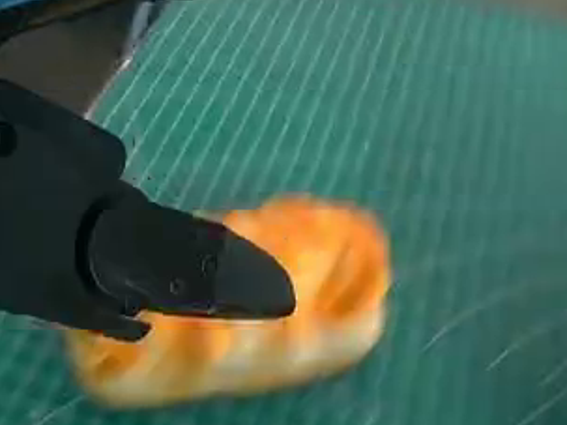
<question>distance camera pixel 279,330
(Unit: millimeters)</question>
<answer>250</answer>
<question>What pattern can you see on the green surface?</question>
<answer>It has thin, pale lines running across it in a grid-like pattern.</answer>
<question>Estimate the camera's range to pixel 259,2. (Unit: millimeters)</question>
<answer>405</answer>
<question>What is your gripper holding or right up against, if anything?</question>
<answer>A golden-brown bread roll</answer>
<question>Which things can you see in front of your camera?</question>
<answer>A black gripper finger, a piece of bread and a green lined mat</answer>
<question>What's the camera depth reading for pixel 292,397 (millimeters)?</question>
<answer>264</answer>
<question>Give me the depth of the long bread at 330,293. (Unit: millimeters)</question>
<answer>259</answer>
